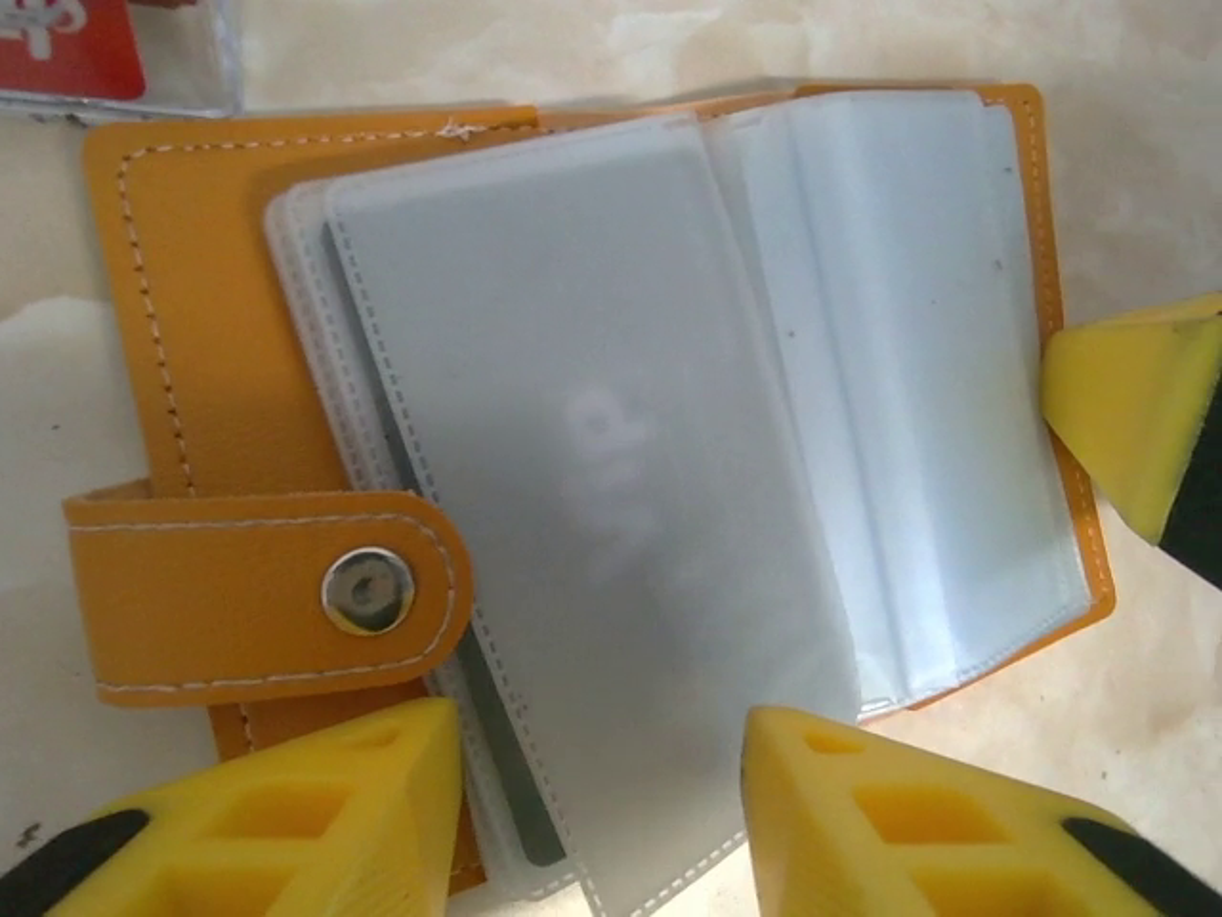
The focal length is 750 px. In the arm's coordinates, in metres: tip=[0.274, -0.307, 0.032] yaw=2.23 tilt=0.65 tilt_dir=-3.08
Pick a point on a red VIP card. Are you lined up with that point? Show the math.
Red VIP card: pixel (62, 46)
Where the gripper would land if lowered straight down: (585, 726)
Offset right in the picture: about -0.063 m
Offset up in the picture: about 0.080 m
Picture right, in the arm's axes = (cos(yaw), sin(yaw)) = (cos(2.23), sin(2.23)) = (-0.612, 0.790)
Picture up, in the arm's axes = (-sin(yaw), cos(yaw)) = (-0.790, -0.612)
Move = offset right * picture right + offset up * picture up = -0.063 * (-0.612, 0.790) + 0.080 * (-0.790, -0.612) = (-0.025, -0.099) m
New position = tip + move = (0.274, -0.307) + (-0.025, -0.099) = (0.249, -0.406) m
Length of the move = sqrt((-0.025)^2 + (-0.099)^2) = 0.102 m
Lined up (within 0.02 m)? 0.102 >= 0.02, so no
